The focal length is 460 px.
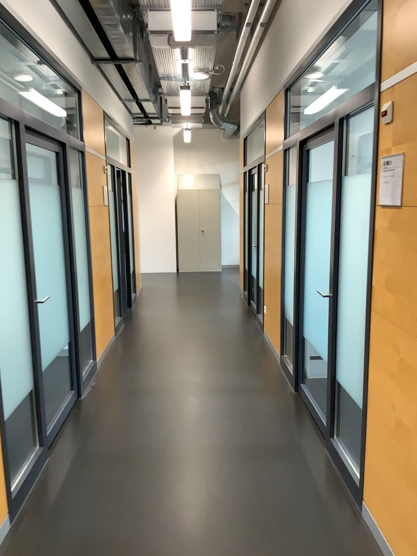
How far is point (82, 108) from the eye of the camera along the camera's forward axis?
419 centimetres

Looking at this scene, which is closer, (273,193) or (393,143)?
(393,143)

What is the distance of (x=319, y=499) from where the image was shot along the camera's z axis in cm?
252

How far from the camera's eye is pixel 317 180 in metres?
4.55

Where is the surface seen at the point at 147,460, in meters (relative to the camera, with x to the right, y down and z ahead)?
(-0.38, 1.19, 2.92)

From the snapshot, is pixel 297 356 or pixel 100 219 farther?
pixel 100 219

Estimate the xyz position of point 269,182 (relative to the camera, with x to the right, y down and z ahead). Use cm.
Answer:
(64, -93, 479)

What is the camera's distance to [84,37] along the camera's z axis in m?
4.08

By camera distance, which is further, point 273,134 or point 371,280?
point 273,134

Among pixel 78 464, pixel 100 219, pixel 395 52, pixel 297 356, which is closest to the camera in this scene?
pixel 395 52

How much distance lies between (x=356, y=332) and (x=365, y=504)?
2.84ft

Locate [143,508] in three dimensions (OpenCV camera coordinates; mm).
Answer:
(-340, 1251, 2453)

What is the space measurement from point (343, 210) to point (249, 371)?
7.25 feet

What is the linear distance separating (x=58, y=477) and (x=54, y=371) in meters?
0.76

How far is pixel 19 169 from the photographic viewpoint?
2.66m

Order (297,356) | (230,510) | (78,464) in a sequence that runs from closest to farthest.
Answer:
(230,510)
(78,464)
(297,356)

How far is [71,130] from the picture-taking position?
4086 mm

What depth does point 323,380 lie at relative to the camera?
13.3 ft

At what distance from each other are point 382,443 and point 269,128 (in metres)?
3.51

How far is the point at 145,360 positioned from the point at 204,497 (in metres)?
2.34

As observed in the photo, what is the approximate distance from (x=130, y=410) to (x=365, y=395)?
2.02 m

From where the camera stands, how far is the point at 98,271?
469 centimetres

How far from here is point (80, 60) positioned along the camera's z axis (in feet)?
13.4
